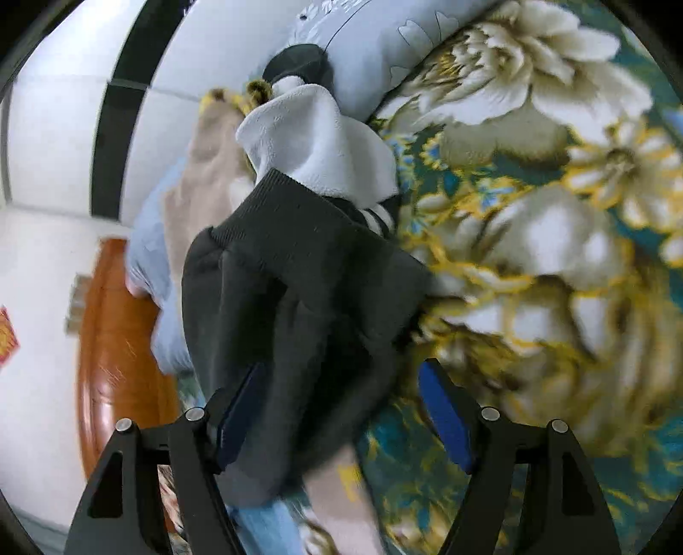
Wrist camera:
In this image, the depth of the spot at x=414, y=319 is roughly 17.8 centimetres.
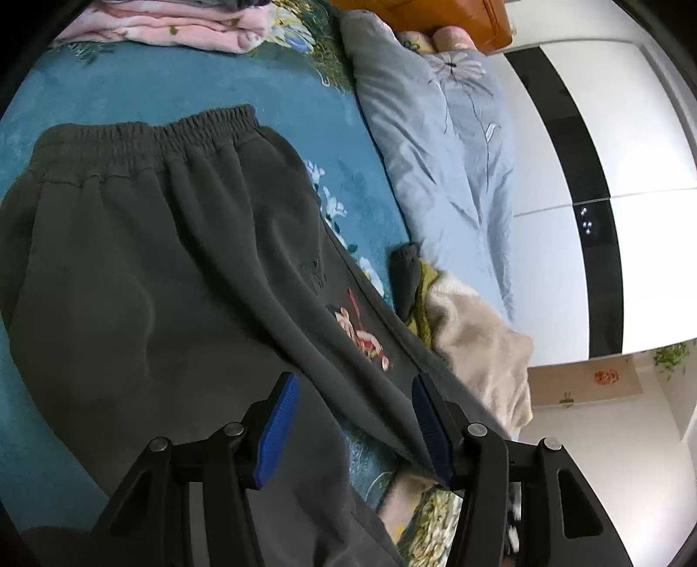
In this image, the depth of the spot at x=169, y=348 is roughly 14.9 centimetres.
